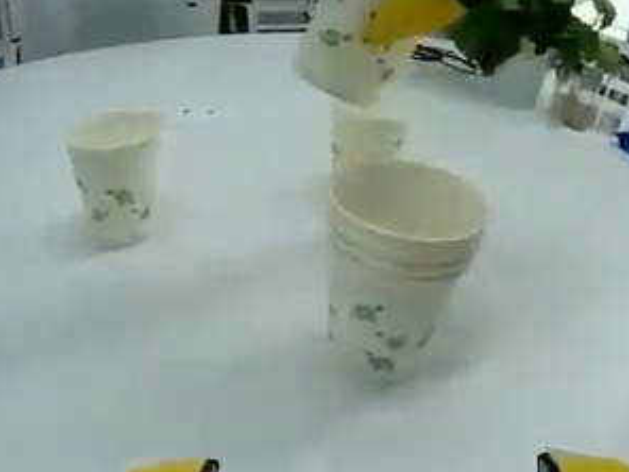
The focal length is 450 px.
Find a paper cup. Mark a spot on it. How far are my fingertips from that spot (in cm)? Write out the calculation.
Where the fingertips would meet: pixel (365, 426), depth ~ 12.4 cm
Paper cup: pixel (409, 222), depth ~ 23.6 cm
Ahead = object depth - fingertip depth = 23.6 - 12.4 = 11.2 cm
Right of the fingertips ~ 2.1 cm
Down from the fingertips ~ -6.7 cm
Straight-line distance = sqrt(ahead**2 + right**2 + down**2) = sqrt(11.2**2 + 2.1**2 + (-6.7)**2) = 13.2 cm
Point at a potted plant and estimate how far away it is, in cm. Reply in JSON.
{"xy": [525, 28], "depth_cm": 70.6}
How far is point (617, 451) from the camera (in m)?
0.22
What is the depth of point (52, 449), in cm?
16.3
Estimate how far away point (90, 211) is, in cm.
27.5
